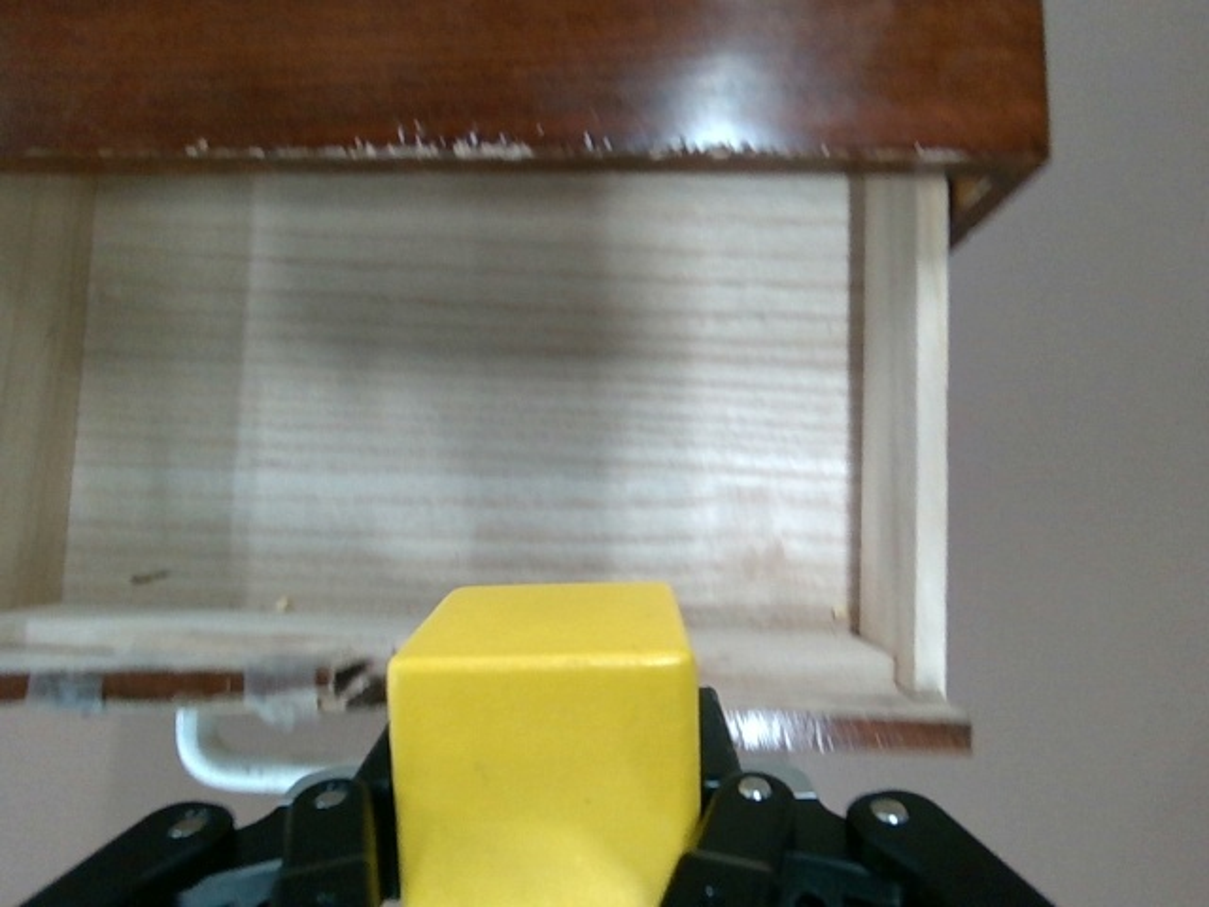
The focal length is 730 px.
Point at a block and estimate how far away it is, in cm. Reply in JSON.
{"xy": [543, 739], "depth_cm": 11.5}
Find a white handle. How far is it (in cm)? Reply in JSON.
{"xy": [250, 775], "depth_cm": 31.0}
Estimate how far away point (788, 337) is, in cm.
28.0
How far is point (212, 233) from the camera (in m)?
0.288
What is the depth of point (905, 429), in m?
0.234
